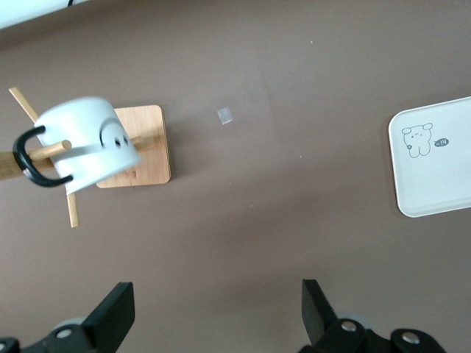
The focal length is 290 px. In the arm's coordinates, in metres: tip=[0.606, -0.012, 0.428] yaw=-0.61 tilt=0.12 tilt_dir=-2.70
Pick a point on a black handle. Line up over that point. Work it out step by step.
Black handle: at (23, 161)
Going straight down, the gripper lands at: (245, 170)
Error right in the image ≈ -0.208 m
Error up in the image ≈ 0.061 m
Image right, in the arm's axes = (cos(yaw), sin(yaw)) = (cos(-0.61), sin(-0.61)) = (0.820, -0.573)
Image up, in the arm's axes = (-sin(yaw), cos(yaw)) = (0.573, 0.820)
Move = error right × image right + error up × image up = -0.208 × (0.820, -0.573) + 0.061 × (0.573, 0.820) = (-0.136, 0.169) m
Goal = tip + move = (0.606, -0.012) + (-0.136, 0.169) = (0.470, 0.157) m
Length of the move = √((-0.136)² + 0.169²) = 0.217 m
Lined up before moving (within 0.02 m)? 0.217 ≥ 0.02, so no
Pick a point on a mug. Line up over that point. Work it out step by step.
Mug: at (101, 152)
Going straight down, the gripper lands at: (245, 170)
Error right in the image ≈ -0.152 m
Error up in the image ≈ 0.065 m
Image right, in the arm's axes = (cos(yaw), sin(yaw)) = (cos(-0.61), sin(-0.61)) = (0.820, -0.573)
Image up, in the arm's axes = (-sin(yaw), cos(yaw)) = (0.573, 0.820)
Move = error right × image right + error up × image up = -0.152 × (0.820, -0.573) + 0.065 × (0.573, 0.820) = (-0.087, 0.140) m
Goal = tip + move = (0.606, -0.012) + (-0.087, 0.140) = (0.519, 0.128) m
Length of the move = √((-0.087)² + 0.140²) = 0.165 m
Lined up before moving (within 0.02 m)? 0.165 ≥ 0.02, so no
